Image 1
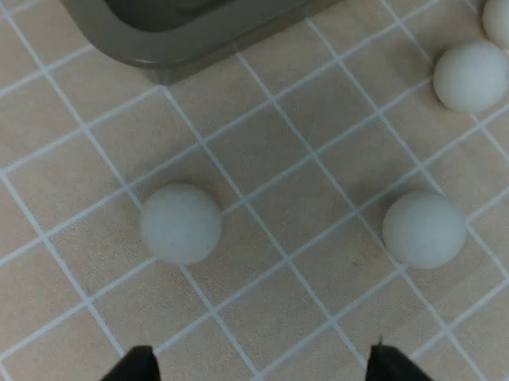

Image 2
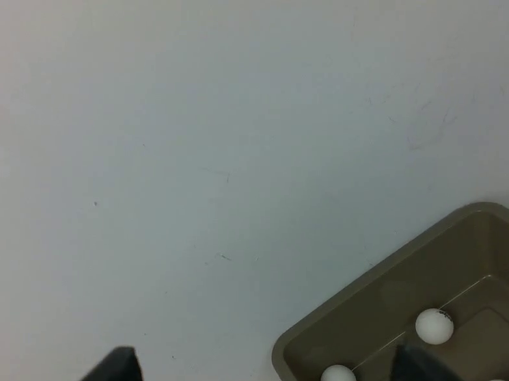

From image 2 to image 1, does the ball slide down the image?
no
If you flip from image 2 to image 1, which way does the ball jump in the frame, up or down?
up
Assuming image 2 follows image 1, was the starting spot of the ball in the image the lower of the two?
no
